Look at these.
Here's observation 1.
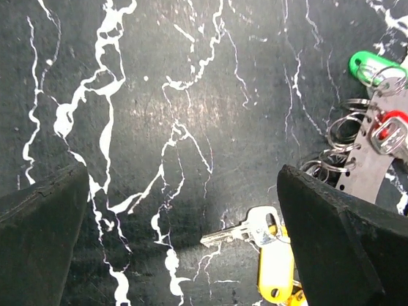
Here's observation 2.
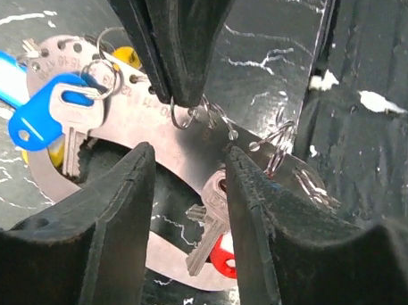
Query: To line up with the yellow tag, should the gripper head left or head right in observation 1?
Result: right
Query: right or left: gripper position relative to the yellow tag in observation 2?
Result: right
